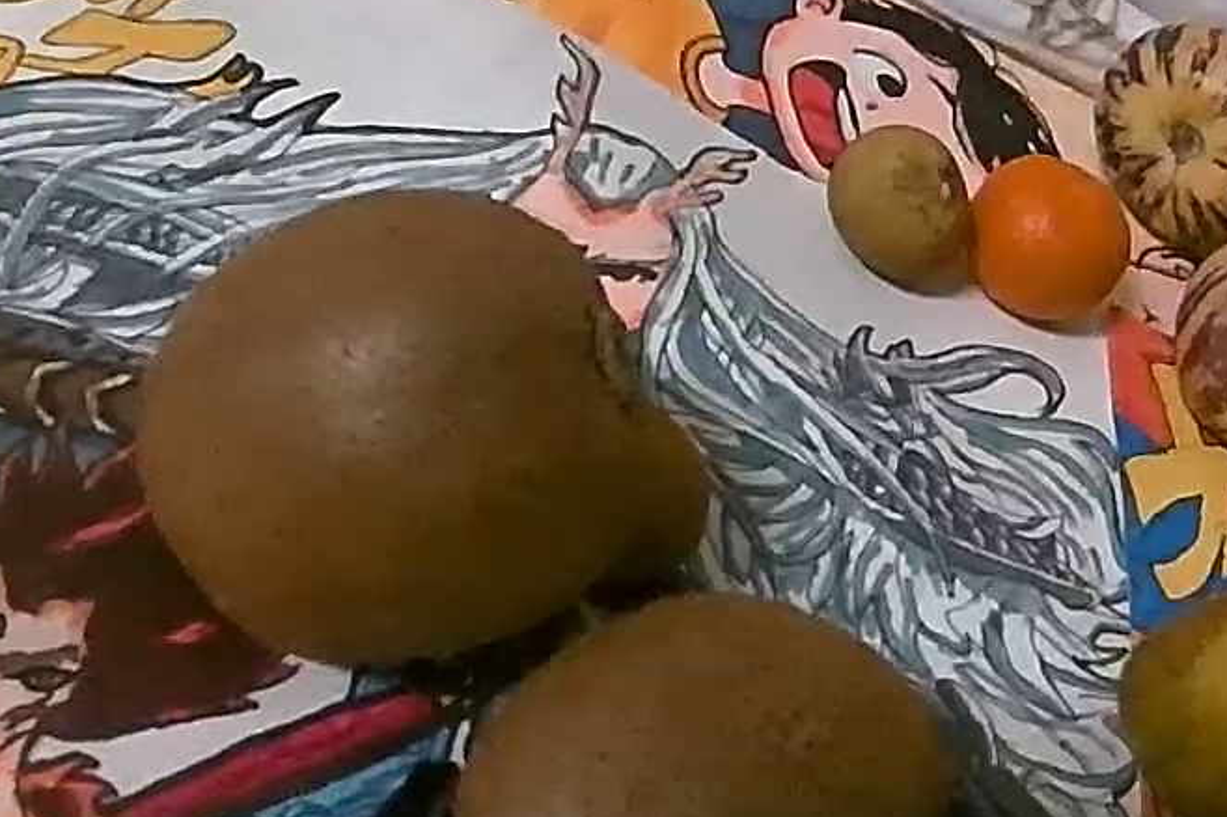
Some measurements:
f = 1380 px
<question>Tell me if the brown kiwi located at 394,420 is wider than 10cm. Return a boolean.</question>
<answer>false</answer>
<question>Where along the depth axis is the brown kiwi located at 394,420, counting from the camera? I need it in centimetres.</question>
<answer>15.0</answer>
